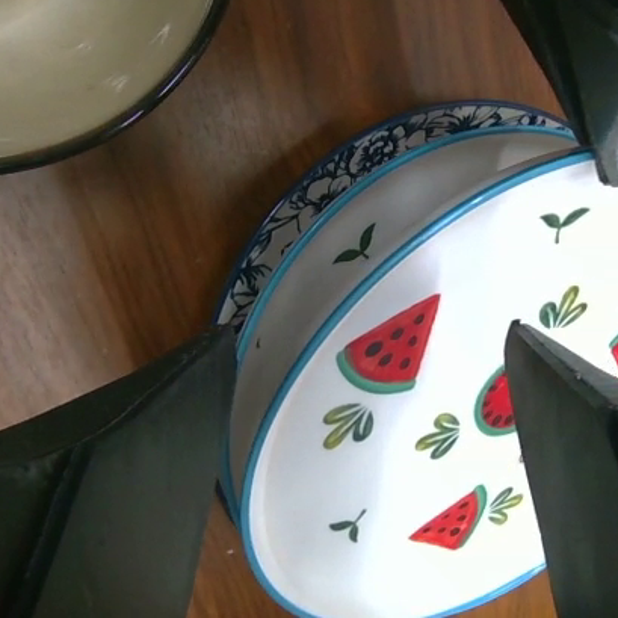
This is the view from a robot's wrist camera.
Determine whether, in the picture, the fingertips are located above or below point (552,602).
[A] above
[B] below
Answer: A
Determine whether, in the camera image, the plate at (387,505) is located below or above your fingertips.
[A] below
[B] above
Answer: A
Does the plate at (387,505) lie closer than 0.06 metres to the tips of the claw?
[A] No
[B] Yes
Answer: A
